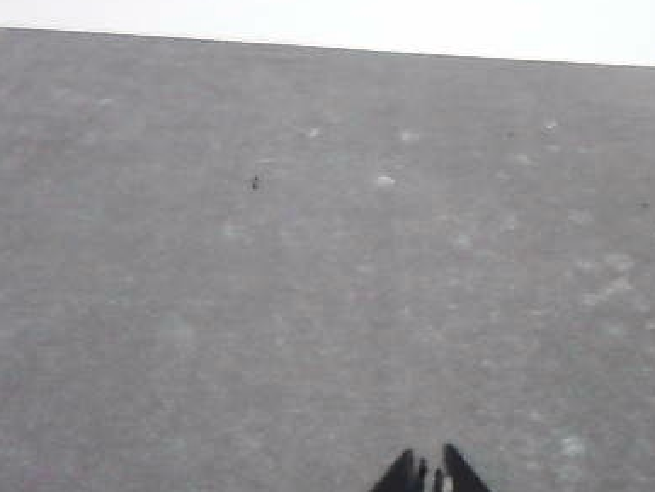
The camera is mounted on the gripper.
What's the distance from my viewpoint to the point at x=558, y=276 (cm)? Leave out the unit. 38.9
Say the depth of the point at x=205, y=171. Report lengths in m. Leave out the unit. 0.488
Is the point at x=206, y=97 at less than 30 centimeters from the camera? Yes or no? no
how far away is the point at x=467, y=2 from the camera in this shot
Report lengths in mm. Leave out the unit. 688
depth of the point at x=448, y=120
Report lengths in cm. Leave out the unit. 57.7
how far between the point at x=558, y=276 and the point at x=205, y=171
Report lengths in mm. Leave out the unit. 225
